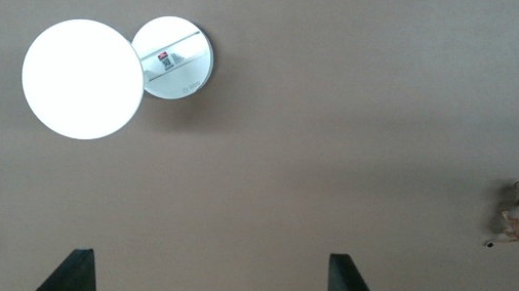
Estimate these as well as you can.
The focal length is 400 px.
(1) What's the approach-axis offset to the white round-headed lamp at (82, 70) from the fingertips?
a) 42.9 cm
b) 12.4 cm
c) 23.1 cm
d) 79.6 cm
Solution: c
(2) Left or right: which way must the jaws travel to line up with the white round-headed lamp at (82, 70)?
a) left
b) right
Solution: a
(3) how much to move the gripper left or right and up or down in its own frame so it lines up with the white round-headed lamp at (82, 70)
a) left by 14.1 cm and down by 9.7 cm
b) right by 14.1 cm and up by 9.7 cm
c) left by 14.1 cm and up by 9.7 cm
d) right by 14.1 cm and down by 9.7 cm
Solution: c
